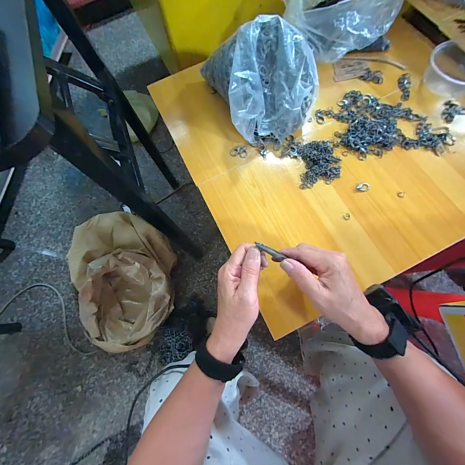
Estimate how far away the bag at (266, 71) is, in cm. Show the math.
Endpoints: (238, 28), (301, 127)
True span ≈ 21.4 cm
Span in the image = √((301 − 238)² + (127 − 28)²) = 117 px
Focal length ≈ 220 px
Distance from the camera = focal length × true span ÷ span in the image = 220 × 21.4 ÷ 117 = 40.2 cm
